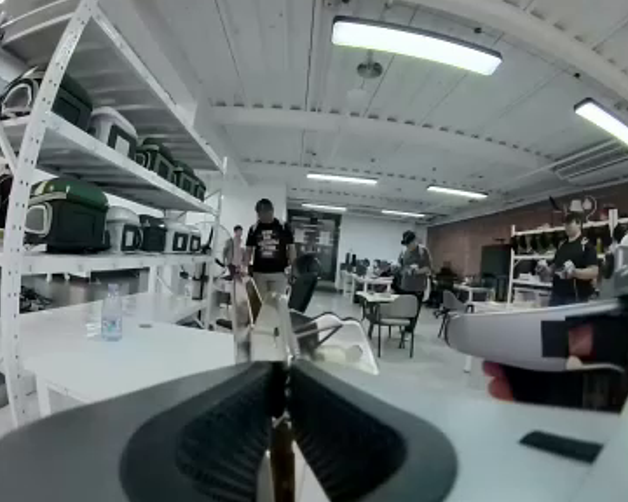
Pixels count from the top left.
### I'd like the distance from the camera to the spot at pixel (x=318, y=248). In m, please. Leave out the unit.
4.79

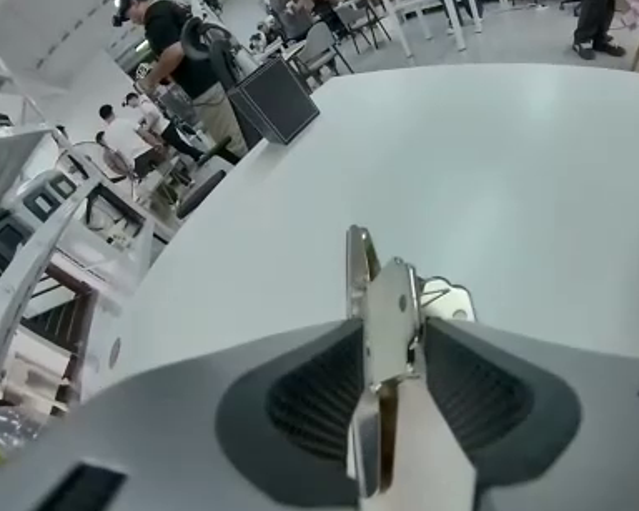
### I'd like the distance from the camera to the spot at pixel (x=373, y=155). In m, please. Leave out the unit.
0.25

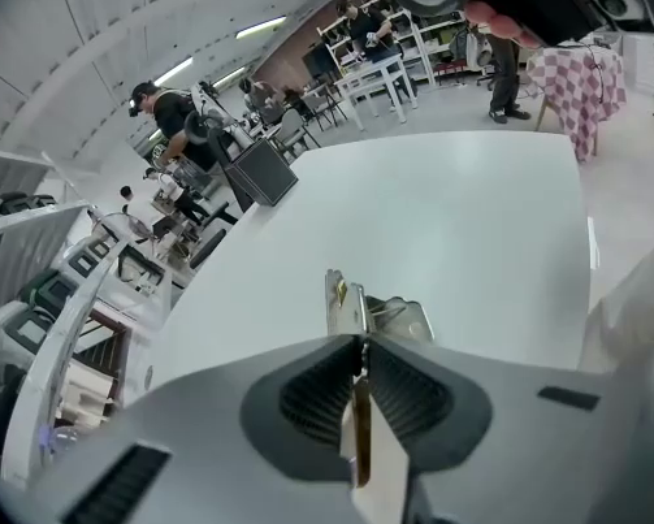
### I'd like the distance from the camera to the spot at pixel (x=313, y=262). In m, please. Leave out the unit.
0.24

